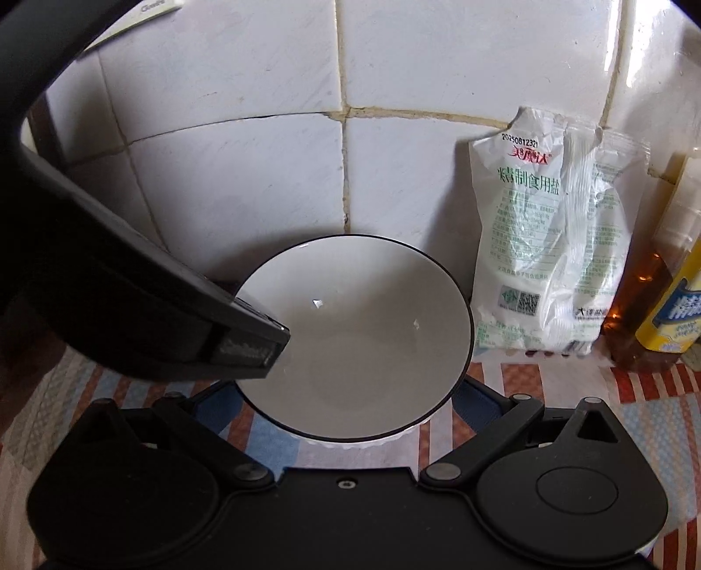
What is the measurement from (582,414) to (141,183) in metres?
0.266

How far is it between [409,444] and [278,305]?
0.102 metres

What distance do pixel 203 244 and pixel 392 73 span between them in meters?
0.177

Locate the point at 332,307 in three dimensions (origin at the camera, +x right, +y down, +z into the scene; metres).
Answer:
(-0.007, 0.002, 0.172)

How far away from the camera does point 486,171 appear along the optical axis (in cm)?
14.8

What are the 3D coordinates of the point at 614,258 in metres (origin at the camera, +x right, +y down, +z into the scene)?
(0.163, -0.028, 0.146)

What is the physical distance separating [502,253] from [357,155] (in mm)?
94

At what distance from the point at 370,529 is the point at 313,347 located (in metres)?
0.122

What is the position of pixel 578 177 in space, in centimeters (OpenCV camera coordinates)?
(12.9, -7.0, 13.6)

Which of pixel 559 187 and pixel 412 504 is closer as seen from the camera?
pixel 412 504

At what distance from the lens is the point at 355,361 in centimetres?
15.8

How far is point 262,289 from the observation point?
0.512 feet

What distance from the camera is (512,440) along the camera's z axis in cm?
6.6

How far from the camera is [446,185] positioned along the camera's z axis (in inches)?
6.76

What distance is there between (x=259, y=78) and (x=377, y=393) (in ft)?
0.547

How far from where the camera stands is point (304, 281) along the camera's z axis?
167 millimetres

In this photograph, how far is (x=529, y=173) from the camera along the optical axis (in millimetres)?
138

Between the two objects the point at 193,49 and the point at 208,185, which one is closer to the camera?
the point at 193,49

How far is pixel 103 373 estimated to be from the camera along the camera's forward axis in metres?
0.194

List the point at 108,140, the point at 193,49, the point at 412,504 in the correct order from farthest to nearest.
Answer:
the point at 108,140 > the point at 193,49 > the point at 412,504

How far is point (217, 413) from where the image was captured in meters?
0.100

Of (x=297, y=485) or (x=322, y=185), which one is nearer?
(x=297, y=485)

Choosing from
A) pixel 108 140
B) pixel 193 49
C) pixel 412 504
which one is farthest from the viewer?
pixel 108 140
